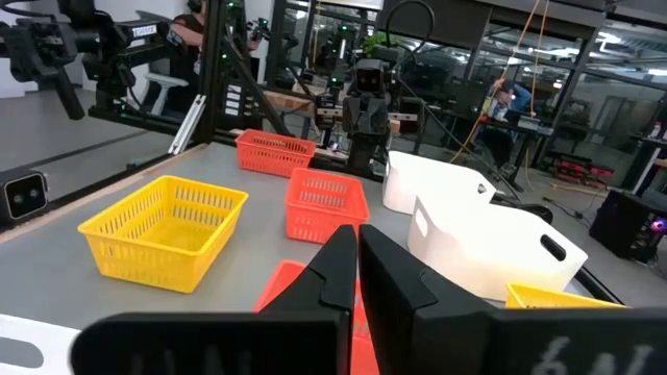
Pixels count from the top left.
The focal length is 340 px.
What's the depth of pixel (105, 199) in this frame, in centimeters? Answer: 44.9 centimeters
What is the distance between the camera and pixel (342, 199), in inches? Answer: 22.7 inches
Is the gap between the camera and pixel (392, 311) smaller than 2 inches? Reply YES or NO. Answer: NO
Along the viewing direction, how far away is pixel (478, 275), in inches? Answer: 16.3 inches
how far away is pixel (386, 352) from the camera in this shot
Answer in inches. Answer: 2.9 inches
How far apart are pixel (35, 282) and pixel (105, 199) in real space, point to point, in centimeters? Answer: 17.0 centimeters
